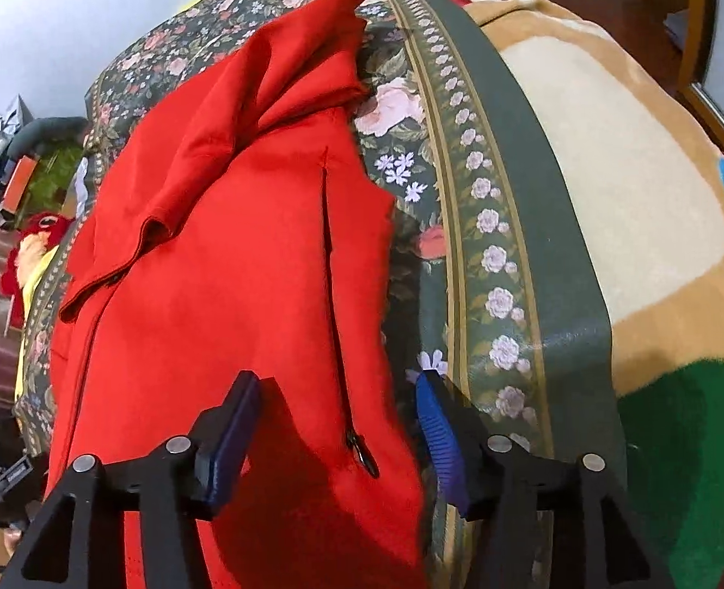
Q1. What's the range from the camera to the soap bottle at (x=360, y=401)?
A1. The camera can't see the soap bottle from here.

